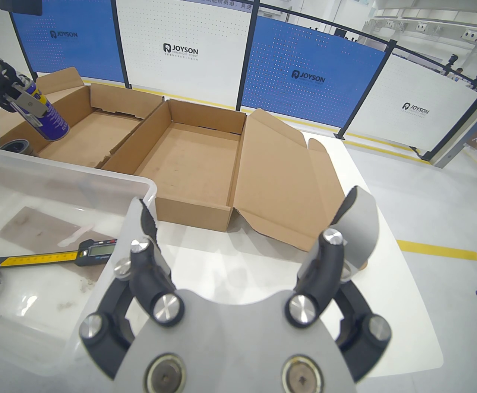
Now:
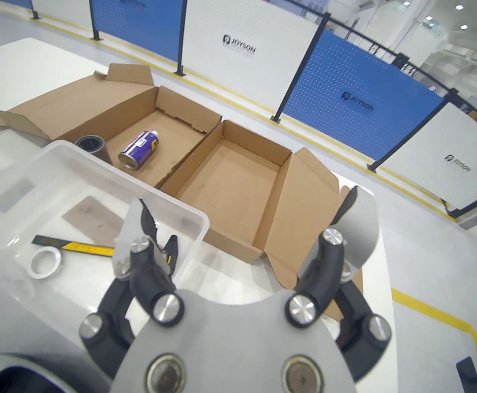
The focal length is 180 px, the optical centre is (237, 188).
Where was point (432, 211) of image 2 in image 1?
[406, 159]
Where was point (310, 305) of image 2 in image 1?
on the gripper
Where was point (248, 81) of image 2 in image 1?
[200, 83]
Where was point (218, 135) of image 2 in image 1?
[165, 119]
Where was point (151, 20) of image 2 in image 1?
[87, 47]
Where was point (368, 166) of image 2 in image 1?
[335, 135]
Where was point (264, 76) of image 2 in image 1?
[214, 74]
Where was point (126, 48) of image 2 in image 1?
hidden
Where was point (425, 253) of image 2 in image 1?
[411, 199]
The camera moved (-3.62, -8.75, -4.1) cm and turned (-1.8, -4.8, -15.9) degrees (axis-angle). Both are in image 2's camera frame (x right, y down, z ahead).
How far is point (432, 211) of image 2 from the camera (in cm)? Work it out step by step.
In image 1: (406, 159)
Lens distortion: too large to triangulate
Depth by eye ≈ 209.8 cm
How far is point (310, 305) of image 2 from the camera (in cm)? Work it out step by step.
In image 1: it moves with the camera, so can't triangulate
Depth by eye ≈ 5.6 cm
